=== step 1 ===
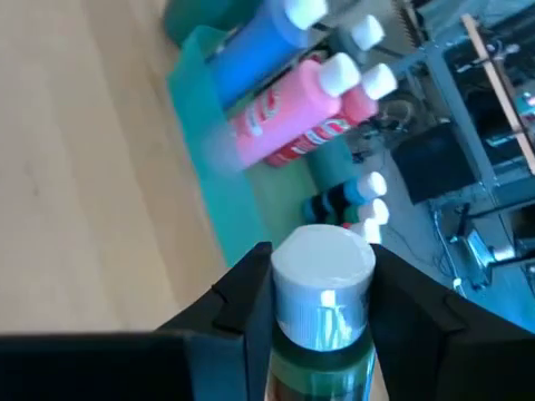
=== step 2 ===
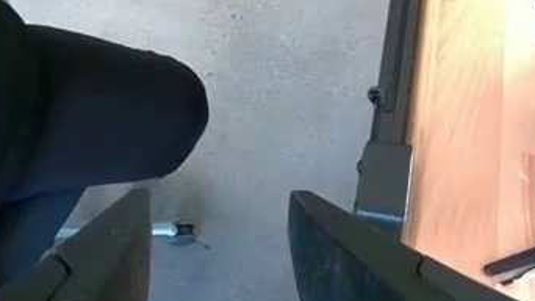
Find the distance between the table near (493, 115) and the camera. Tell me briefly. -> Depth: 36.2 centimetres.
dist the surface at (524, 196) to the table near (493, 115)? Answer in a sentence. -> I get 5.6 centimetres.
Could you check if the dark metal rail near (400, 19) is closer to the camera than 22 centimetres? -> No.
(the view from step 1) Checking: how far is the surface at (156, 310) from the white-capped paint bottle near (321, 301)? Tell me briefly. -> Estimated: 23.0 centimetres.
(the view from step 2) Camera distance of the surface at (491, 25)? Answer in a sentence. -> It's about 38.9 centimetres away.
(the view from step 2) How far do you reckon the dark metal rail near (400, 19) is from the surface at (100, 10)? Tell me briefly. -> 130.9 centimetres or so.
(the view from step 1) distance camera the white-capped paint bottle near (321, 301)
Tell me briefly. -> Around 8.3 centimetres.
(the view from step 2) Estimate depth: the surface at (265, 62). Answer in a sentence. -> It's 137.9 centimetres away.
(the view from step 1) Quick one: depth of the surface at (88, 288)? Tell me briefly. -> About 25.5 centimetres.
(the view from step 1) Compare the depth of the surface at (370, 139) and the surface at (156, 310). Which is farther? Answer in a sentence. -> It would be the surface at (370, 139).
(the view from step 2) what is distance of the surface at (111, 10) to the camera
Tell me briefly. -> Somewhere near 149.7 centimetres.
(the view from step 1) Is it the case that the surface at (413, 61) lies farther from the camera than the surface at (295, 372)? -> Yes.
